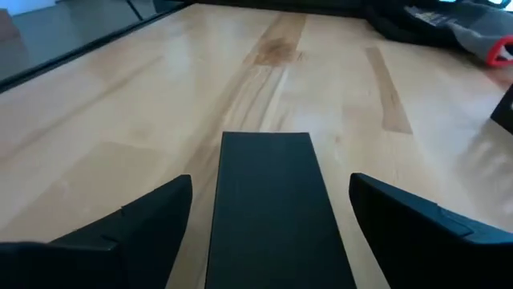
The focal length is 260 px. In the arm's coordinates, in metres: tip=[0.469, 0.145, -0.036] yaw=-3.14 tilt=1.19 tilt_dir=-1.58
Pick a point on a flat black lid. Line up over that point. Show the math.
Flat black lid: pixel (268, 209)
Going straight down, the gripper lands at: (281, 188)
Error right in the image: about -0.006 m
Error up in the image: about -0.012 m
Image right, in the arm's axes = (cos(yaw), sin(yaw)) = (cos(-3.14), sin(-3.14)) = (-1.000, -0.002)
Image up, in the arm's axes = (-sin(yaw), cos(yaw)) = (0.002, -1.000)
Move = error right * image right + error up * image up = -0.006 * (-1.000, -0.002) + (-0.012) * (0.002, -1.000) = (0.006, 0.012) m
Goal = tip + move = (0.469, 0.145) + (0.006, 0.012) = (0.475, 0.157) m
Length of the move = sqrt(0.006^2 + 0.012^2) = 0.013 m
Lined up before moving (within 0.02 m)? 0.013 < 0.02, so yes
